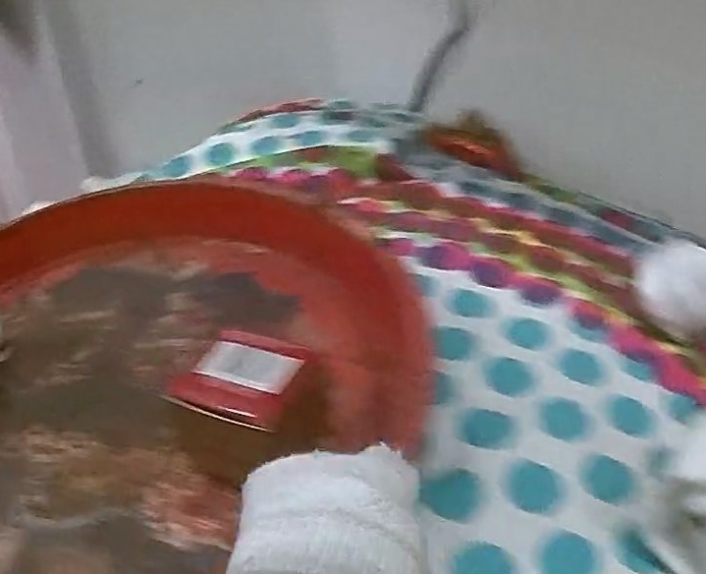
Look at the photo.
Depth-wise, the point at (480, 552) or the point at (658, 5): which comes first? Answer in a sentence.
Depth-wise, of the point at (480, 552) and the point at (658, 5), the nearer is the point at (480, 552).
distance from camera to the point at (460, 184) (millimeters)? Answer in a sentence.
As far as I can tell, the point at (460, 184) is 432 mm from the camera.
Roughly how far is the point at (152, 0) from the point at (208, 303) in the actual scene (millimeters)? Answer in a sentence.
The distance from the point at (152, 0) to the point at (208, 303) is 533 mm.
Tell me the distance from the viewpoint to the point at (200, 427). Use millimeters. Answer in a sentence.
The distance between the lens and the point at (200, 427) is 205 mm.
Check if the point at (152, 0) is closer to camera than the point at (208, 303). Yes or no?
no
